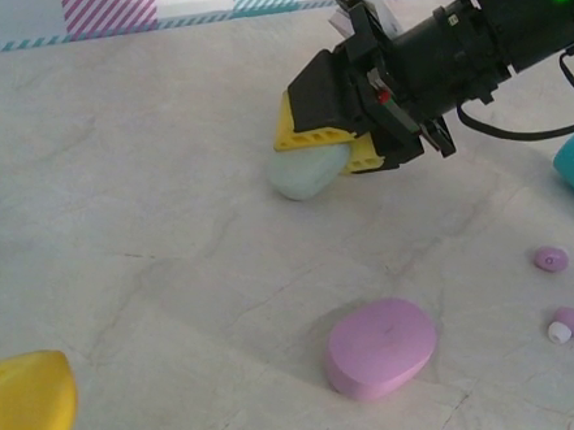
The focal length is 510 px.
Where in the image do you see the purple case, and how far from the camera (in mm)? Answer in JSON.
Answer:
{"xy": [382, 344], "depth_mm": 253}

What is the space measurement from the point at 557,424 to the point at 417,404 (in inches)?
2.97

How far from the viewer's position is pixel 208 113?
0.413m

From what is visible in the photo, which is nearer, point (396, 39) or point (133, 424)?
point (133, 424)

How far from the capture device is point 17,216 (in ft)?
1.042

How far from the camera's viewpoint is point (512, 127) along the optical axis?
0.457 meters

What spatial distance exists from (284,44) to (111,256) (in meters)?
0.302

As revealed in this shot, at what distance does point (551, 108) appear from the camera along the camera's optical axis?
1.607 feet

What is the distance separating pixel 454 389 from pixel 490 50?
18.5cm

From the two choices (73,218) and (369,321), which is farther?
(73,218)

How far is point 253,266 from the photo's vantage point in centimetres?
31.0

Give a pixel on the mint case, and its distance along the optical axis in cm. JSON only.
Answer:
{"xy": [306, 173], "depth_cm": 33.6}

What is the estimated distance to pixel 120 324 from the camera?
0.902ft

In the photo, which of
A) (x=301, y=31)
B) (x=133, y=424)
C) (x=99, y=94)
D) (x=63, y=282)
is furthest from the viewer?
(x=301, y=31)

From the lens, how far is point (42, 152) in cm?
35.9

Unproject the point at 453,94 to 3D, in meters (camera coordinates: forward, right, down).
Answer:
(0.290, 0.098, -0.071)

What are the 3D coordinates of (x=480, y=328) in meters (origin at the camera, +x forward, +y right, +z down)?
(0.296, 0.115, 0.067)

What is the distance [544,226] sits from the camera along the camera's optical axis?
14.38 inches

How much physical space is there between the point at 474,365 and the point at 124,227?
0.220m
